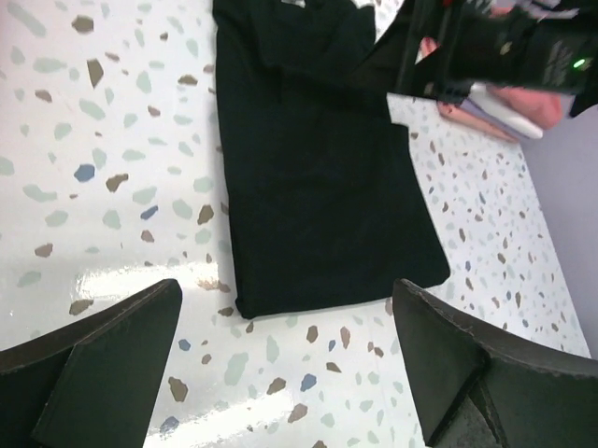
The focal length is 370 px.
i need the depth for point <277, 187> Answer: 35.1 cm
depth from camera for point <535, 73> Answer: 28.7 cm
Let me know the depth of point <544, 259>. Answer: 64.4 cm
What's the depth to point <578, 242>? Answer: 68.5 cm
